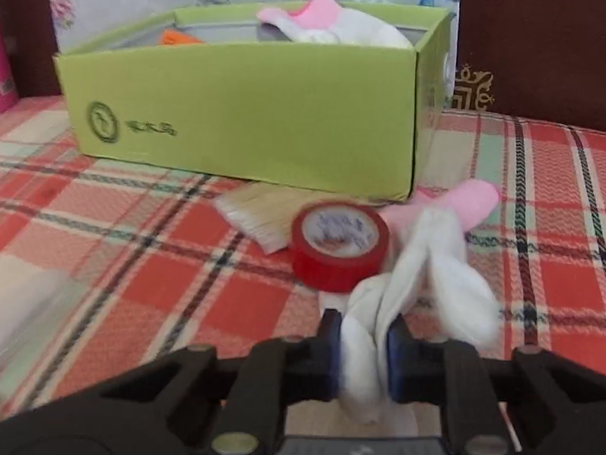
Does the red tape roll stretch wider than 0.026 m? Return a boolean.
true
From the camera, how far is the green box at pixel (344, 118)? A rough figure will do.
0.22 m
